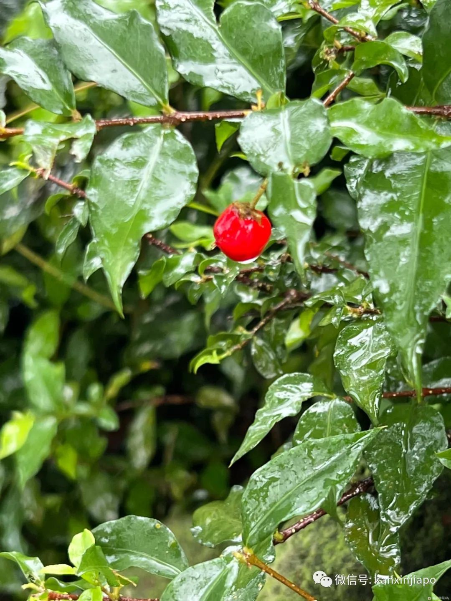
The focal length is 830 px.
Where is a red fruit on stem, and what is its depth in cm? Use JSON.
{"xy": [242, 232], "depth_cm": 22.0}
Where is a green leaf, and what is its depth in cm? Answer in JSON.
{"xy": [137, 195], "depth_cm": 19.4}
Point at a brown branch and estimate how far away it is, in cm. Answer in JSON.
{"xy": [320, 512], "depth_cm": 23.9}
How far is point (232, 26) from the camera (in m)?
0.201
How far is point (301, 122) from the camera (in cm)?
18.3
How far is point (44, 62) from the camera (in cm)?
21.9
